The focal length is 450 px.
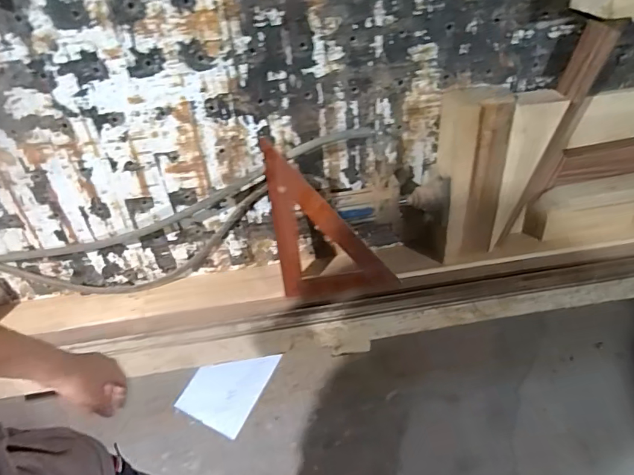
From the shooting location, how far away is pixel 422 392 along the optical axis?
1345mm

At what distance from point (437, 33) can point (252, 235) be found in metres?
0.628

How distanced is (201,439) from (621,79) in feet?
4.769

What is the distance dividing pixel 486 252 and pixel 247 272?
24.75 inches

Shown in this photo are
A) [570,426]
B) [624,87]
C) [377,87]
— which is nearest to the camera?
[377,87]

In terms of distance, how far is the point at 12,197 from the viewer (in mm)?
1006

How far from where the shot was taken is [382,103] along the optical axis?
0.984 m

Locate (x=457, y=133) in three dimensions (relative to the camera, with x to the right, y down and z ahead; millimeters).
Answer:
(319, -235, 1015)

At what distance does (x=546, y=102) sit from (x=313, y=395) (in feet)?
3.282

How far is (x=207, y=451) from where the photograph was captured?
1.285 m

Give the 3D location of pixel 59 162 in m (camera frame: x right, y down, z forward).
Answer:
(-0.555, -0.162, 0.965)

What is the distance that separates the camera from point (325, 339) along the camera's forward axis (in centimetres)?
107.7

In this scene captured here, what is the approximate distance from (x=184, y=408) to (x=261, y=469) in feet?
0.968

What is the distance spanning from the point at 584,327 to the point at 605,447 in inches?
14.72

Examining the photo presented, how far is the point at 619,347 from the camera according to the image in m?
1.466

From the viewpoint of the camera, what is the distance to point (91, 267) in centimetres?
114.5

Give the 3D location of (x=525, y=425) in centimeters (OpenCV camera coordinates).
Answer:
(60.1, 54.0, 129.0)

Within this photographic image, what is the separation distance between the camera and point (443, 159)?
3.528 ft

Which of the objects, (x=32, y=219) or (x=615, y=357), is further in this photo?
(x=615, y=357)

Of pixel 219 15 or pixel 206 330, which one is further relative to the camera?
pixel 206 330

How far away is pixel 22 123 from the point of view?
920 mm

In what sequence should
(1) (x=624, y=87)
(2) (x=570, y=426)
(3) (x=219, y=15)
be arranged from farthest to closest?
(2) (x=570, y=426) > (1) (x=624, y=87) > (3) (x=219, y=15)
